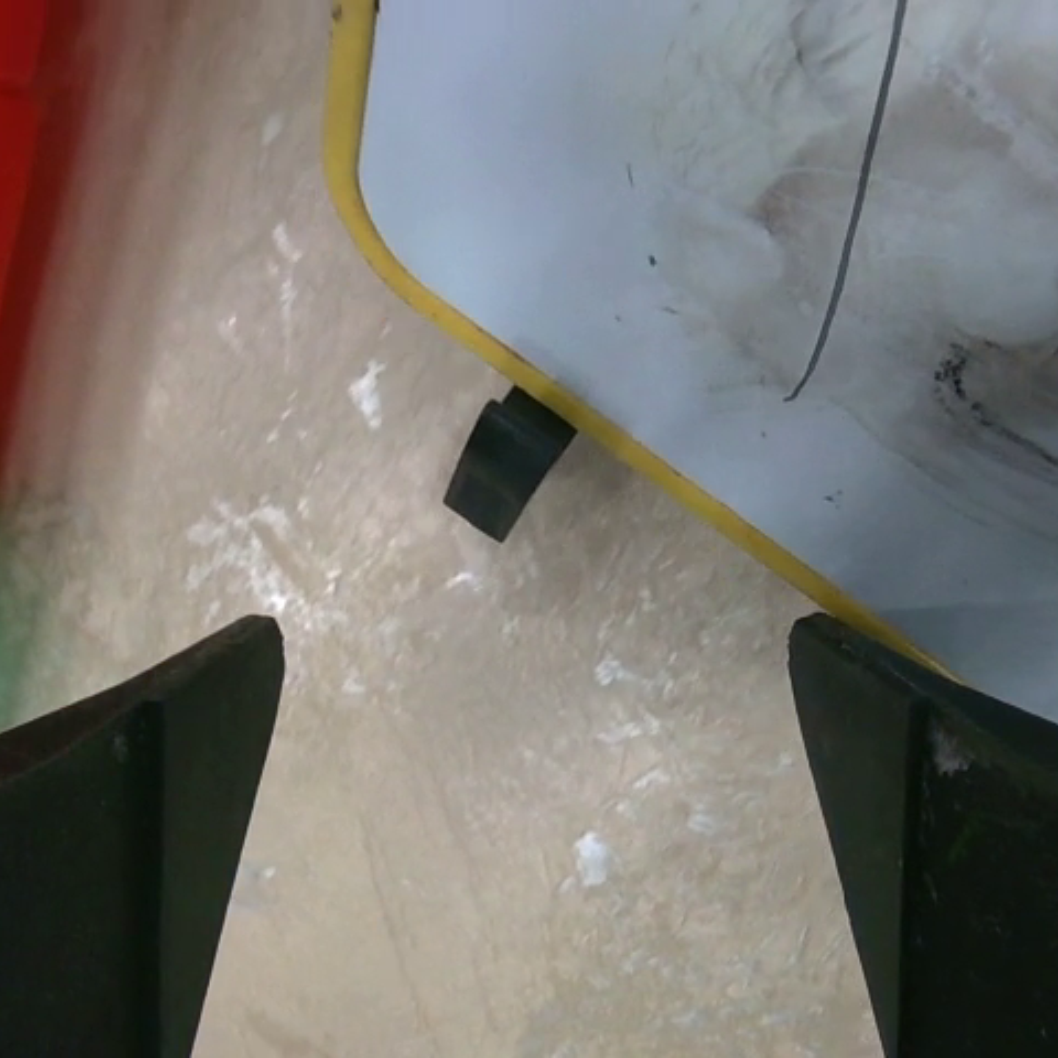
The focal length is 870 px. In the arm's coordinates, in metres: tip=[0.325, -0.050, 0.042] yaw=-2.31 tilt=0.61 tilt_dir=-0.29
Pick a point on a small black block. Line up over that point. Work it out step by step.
Small black block: at (510, 463)
Where the gripper would land: (578, 570)
Offset right in the picture ~ -0.009 m
Offset up in the picture ~ 0.025 m
Picture right, in the arm's axes = (cos(yaw), sin(yaw)) = (cos(-2.31), sin(-2.31)) = (-0.674, -0.739)
Picture up, in the arm's axes = (-sin(yaw), cos(yaw)) = (0.739, -0.674)
Move = offset right * picture right + offset up * picture up = -0.009 * (-0.674, -0.739) + 0.025 * (0.739, -0.674) = (0.025, -0.010) m
Target = tip + move = (0.325, -0.050) + (0.025, -0.010) = (0.350, -0.060) m
Length of the move = sqrt(0.025**2 + (-0.010)**2) = 0.027 m
Already lined up (within 0.02 m)? 0.027 >= 0.02, so no
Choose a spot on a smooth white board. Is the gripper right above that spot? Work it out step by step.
Smooth white board: at (704, 221)
Where the gripper would land: (578, 570)
Offset right in the picture ~ 0.023 m
Offset up in the picture ~ 0.067 m
Picture right, in the arm's axes = (cos(yaw), sin(yaw)) = (cos(-2.31), sin(-2.31)) = (-0.674, -0.739)
Picture up, in the arm's axes = (-sin(yaw), cos(yaw)) = (0.739, -0.674)
Move = offset right * picture right + offset up * picture up = 0.023 * (-0.674, -0.739) + 0.067 * (0.739, -0.674) = (0.034, -0.062) m
Target = tip + move = (0.325, -0.050) + (0.034, -0.062) = (0.359, -0.112) m
Length of the move = sqrt(0.034**2 + (-0.062)**2) = 0.071 m
Lined up (within 0.02 m)? 0.071 >= 0.02, so no
